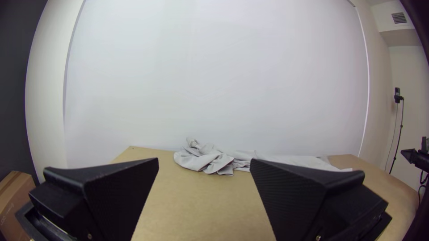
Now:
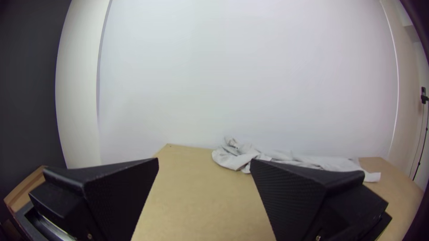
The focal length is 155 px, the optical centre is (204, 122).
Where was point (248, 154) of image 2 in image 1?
[210, 154]
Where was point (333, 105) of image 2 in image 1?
[297, 105]
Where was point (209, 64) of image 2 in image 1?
[171, 66]
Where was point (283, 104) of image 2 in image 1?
[246, 105]
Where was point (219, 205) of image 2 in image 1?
[180, 205]
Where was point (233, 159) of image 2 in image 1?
[194, 159]
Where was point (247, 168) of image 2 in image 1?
[210, 168]
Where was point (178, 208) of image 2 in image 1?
hidden
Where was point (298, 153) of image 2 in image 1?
[263, 153]
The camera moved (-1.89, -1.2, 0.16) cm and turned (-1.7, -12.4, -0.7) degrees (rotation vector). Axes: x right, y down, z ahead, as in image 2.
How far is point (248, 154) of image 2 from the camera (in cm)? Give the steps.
In image 1: (210, 154)
Lens distortion: small
Corrected for the turn = (210, 154) rotated by (1.7, 12.4, 0.7) degrees = (244, 150)
Parallax in x = 244 − 248 = -4 px, too small to triangulate
Depth by eye ≈ 45.5 cm
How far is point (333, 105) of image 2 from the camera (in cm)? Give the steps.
In image 1: (297, 105)
Lens distortion: too large to triangulate
Depth by eye ≈ 48.4 cm
